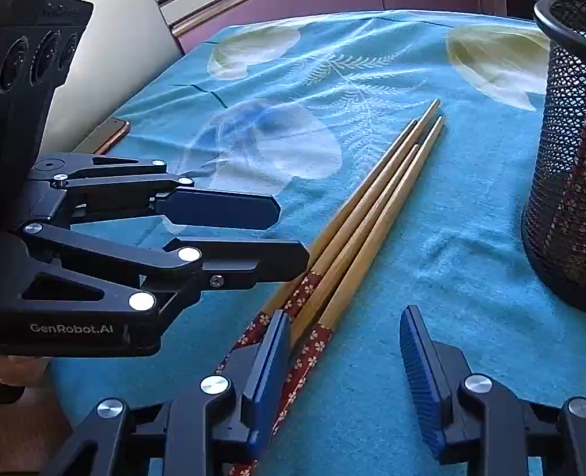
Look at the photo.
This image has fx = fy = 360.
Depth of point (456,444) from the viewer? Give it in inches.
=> Approximately 2.4 inches
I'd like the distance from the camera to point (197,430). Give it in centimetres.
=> Approximately 6.6 centimetres
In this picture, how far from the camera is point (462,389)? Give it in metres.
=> Approximately 0.072 metres
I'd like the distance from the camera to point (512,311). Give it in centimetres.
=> Approximately 11.4 centimetres
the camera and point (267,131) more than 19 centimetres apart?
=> Yes
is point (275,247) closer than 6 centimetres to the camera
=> No
